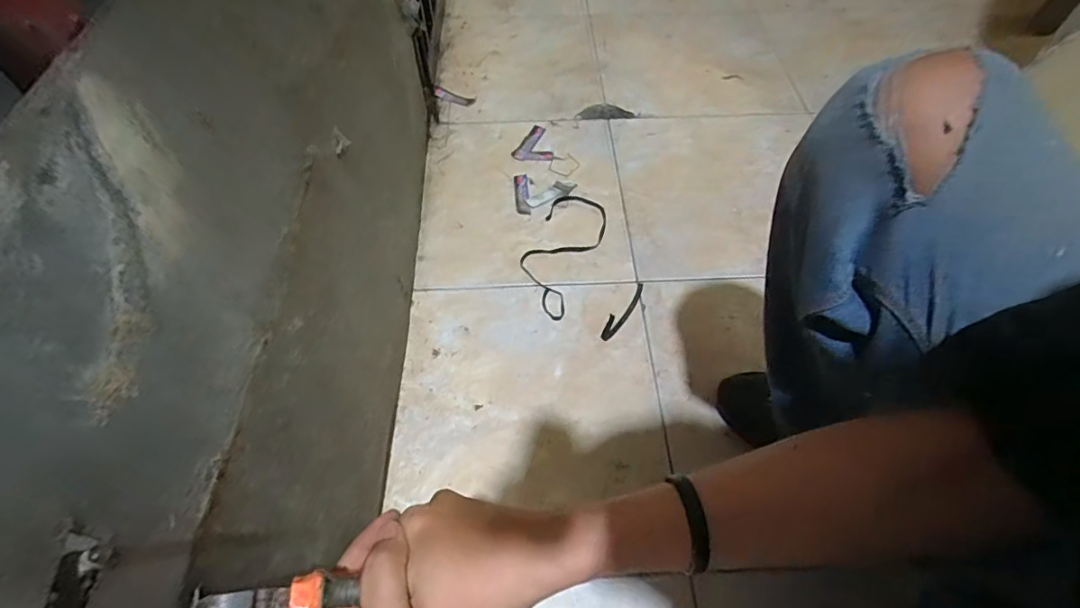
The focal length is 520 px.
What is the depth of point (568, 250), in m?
0.83
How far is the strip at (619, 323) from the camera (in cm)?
75.6
